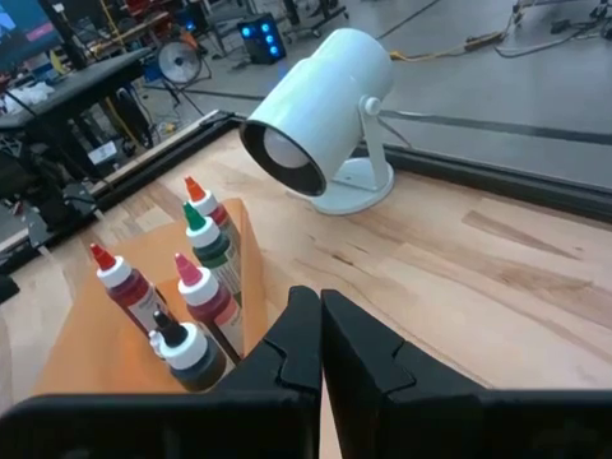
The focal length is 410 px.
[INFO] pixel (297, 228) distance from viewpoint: 48.7 cm
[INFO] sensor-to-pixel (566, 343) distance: 28.3 cm
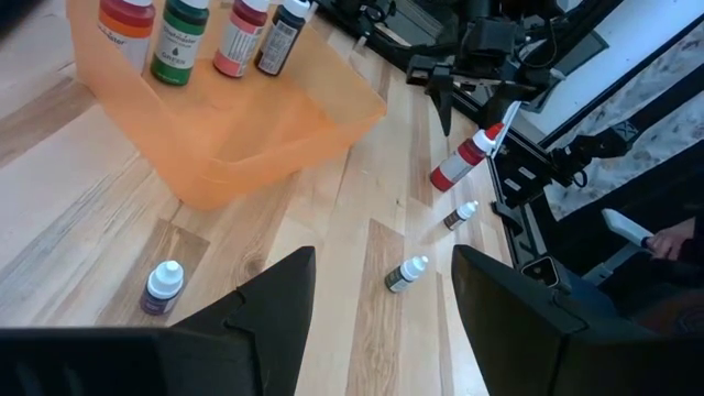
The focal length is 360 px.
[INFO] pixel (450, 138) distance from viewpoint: 65.8 cm
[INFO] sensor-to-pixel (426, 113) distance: 66.4 cm
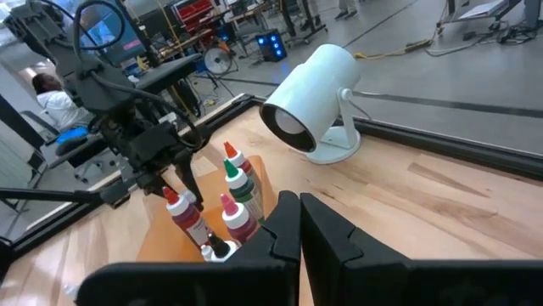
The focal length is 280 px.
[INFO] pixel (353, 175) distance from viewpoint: 43.0 cm
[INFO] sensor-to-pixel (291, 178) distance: 48.8 cm
